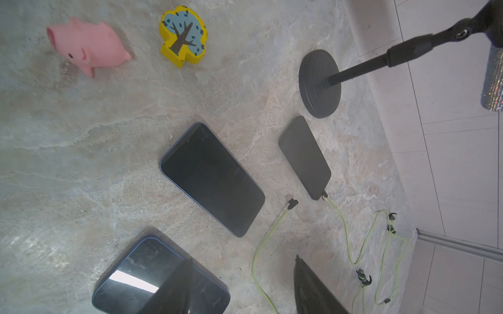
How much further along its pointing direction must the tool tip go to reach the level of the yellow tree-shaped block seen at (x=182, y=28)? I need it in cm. I'd say 16 cm.
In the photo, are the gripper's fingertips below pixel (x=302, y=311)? No.
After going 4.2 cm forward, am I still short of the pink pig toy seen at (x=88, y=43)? Yes
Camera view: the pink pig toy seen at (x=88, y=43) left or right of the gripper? The pink pig toy seen at (x=88, y=43)? left.
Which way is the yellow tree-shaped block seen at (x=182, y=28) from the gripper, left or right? I'd say left.
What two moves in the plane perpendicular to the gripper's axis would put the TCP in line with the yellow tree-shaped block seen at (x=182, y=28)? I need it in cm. Shift 6 cm left and 12 cm up.
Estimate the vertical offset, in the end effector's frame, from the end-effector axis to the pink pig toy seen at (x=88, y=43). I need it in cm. It's 11 cm up.
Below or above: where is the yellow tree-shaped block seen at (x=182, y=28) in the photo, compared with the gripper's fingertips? In the photo, the yellow tree-shaped block seen at (x=182, y=28) is above the gripper's fingertips.
